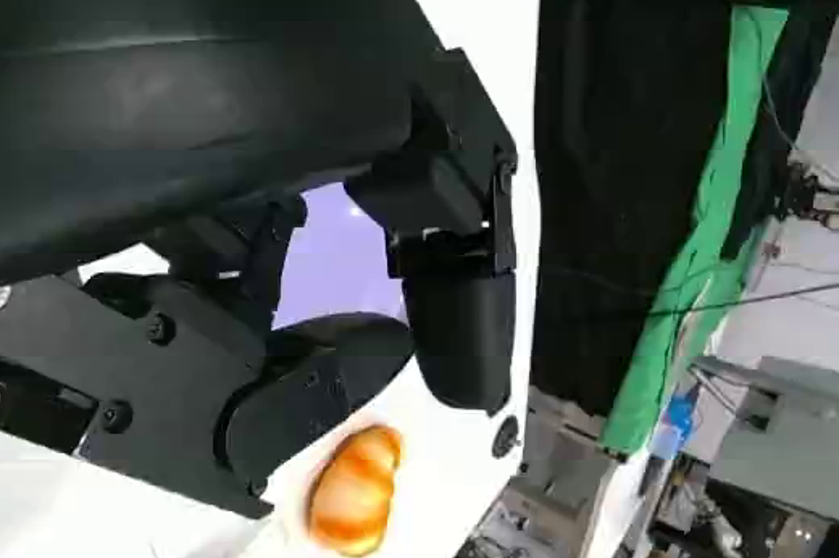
The estimate for the length of the roll is 9.1 centimeters.
The true width of the roll is 5.9 centimeters.
The range from the camera to the roll is 45.6 centimeters.
